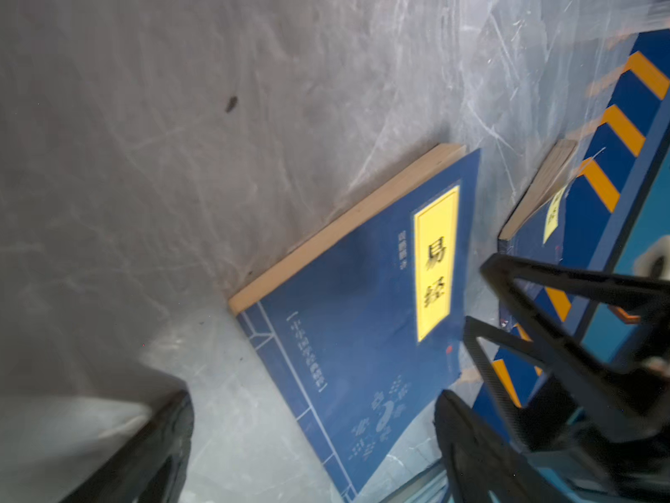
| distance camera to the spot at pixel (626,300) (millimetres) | 130 |
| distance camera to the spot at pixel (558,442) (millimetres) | 159 |
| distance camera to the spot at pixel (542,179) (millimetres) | 282 |
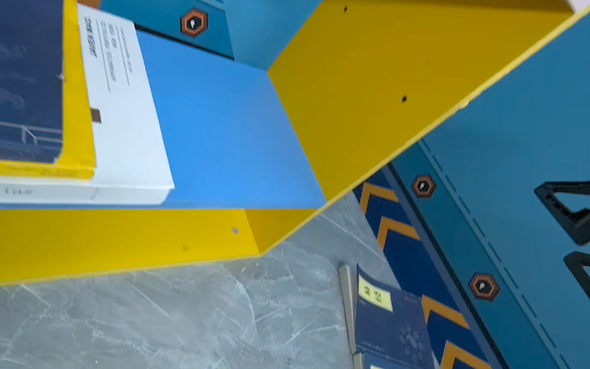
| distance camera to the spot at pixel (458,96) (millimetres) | 352 |
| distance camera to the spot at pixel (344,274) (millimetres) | 618 |
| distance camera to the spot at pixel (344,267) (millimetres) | 622 |
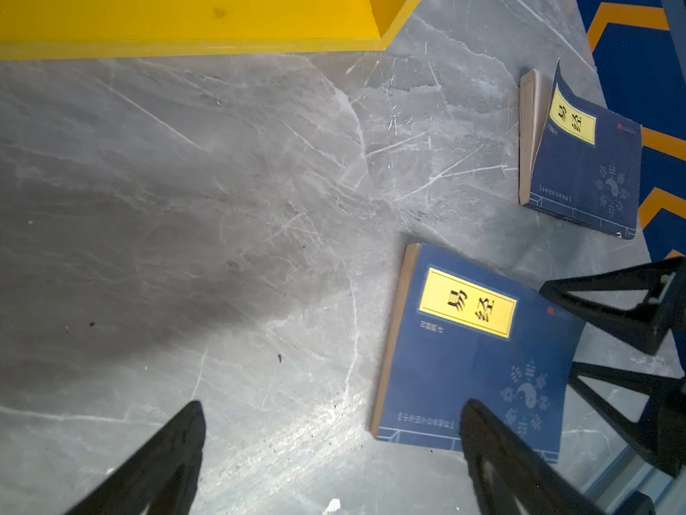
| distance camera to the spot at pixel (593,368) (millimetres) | 265 |
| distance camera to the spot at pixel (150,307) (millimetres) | 156 |
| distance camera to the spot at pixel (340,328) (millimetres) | 199 |
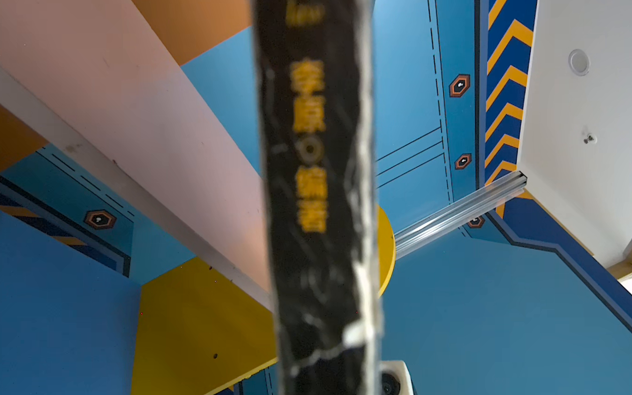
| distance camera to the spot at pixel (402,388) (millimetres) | 214 |
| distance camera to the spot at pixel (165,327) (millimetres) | 457 |
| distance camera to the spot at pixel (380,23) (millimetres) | 472 |
